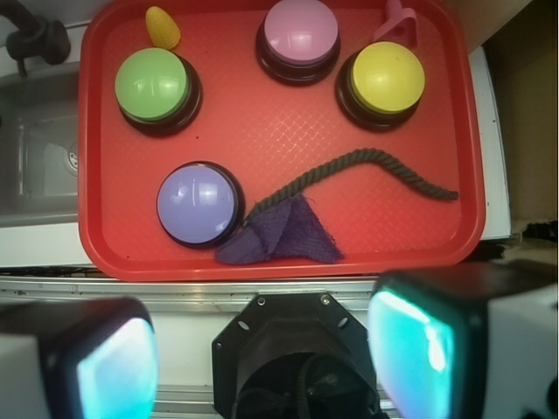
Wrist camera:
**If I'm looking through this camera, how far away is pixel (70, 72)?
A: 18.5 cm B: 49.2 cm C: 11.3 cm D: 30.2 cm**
D

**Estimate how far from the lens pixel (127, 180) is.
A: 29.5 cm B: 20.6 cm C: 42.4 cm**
A

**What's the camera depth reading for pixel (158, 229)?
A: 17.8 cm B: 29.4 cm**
B

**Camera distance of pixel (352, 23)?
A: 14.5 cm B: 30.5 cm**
B

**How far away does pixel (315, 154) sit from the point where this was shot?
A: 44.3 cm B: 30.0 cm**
B

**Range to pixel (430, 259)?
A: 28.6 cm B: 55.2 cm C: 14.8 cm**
A

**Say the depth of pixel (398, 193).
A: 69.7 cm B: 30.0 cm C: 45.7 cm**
B

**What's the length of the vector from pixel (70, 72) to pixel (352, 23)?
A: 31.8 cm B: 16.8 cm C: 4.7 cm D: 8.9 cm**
A

